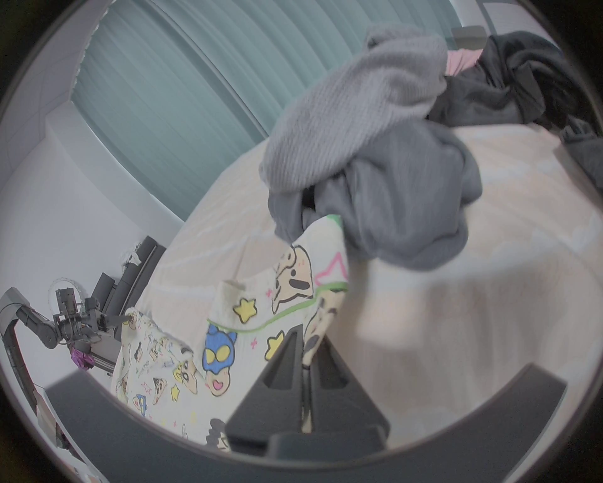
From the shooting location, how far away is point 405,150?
61mm

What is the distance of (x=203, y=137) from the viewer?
107.0 centimetres

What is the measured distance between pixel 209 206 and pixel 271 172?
0.521 m

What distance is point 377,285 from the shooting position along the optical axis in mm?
88

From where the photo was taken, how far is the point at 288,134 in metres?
0.090

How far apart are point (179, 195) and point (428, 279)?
2170 mm

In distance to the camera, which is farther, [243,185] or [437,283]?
[243,185]

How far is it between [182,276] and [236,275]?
0.651 feet

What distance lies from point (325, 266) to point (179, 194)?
2.123m

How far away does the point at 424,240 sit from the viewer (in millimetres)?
61

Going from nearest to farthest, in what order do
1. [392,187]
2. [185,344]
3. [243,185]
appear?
1. [392,187]
2. [185,344]
3. [243,185]

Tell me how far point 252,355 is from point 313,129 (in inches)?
5.99

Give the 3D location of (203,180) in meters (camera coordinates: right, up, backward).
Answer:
(-0.970, 0.617, -1.418)

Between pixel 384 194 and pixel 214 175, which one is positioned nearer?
pixel 384 194

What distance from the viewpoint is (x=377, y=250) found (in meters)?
0.076

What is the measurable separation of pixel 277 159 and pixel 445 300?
0.124m

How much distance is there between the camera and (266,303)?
125 millimetres

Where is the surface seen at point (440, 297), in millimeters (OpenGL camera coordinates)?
(71, -28, -64)

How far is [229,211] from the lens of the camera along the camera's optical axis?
343 mm

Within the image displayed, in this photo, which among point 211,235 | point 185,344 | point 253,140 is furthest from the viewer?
point 253,140

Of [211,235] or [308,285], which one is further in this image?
[211,235]

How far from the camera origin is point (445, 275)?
0.068 metres

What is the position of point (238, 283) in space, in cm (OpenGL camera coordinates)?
(-6.4, -4.2, -15.9)
